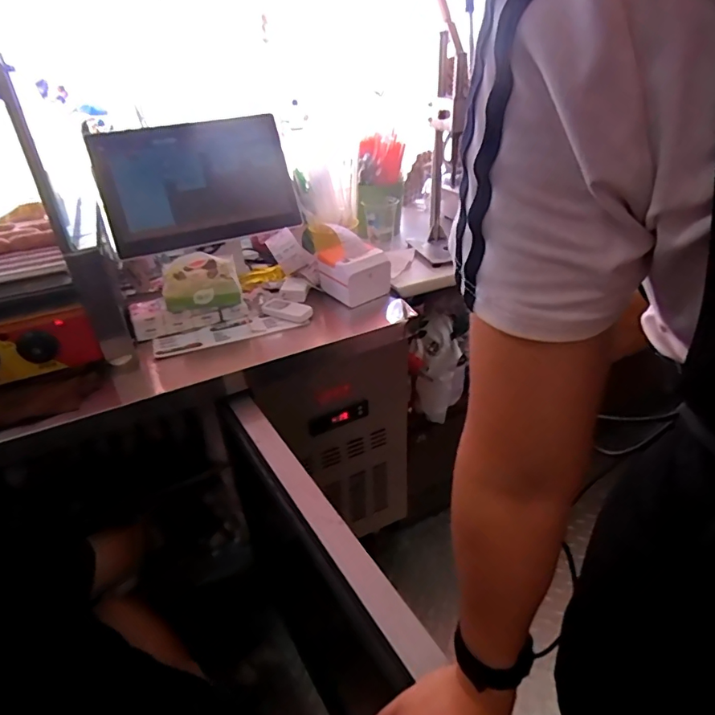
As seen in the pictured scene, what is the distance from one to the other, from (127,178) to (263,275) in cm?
31.5

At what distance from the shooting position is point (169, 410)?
0.791 m

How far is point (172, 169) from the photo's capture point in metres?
0.944

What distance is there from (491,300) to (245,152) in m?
0.920

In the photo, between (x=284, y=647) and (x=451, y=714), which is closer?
(x=451, y=714)

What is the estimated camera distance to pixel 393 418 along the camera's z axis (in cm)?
109.0

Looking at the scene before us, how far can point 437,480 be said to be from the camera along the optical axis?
1.355m

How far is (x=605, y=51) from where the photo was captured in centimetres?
15.8

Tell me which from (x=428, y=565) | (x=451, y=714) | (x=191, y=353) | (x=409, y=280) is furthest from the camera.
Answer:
(x=428, y=565)

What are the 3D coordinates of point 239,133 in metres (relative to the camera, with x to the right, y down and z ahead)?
(-0.247, -0.471, 1.000)

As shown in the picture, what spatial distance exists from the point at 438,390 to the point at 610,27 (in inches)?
40.86

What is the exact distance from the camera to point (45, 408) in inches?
29.18

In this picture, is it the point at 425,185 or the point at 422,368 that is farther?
the point at 425,185

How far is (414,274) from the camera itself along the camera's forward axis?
1.086 metres

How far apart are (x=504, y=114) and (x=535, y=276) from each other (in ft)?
0.237

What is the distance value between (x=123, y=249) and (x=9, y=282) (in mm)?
196

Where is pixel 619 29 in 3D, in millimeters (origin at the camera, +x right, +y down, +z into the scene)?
(85, -106, 155)

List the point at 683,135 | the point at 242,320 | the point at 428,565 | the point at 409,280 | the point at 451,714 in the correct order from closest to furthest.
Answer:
1. the point at 683,135
2. the point at 451,714
3. the point at 242,320
4. the point at 409,280
5. the point at 428,565

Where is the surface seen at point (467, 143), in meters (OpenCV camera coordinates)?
(0.051, -0.100, 0.223)

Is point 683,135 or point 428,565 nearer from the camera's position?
point 683,135

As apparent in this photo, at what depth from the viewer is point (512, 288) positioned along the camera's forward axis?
0.235 metres

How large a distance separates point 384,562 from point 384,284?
2.717 feet

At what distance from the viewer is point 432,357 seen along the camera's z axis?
3.837 ft
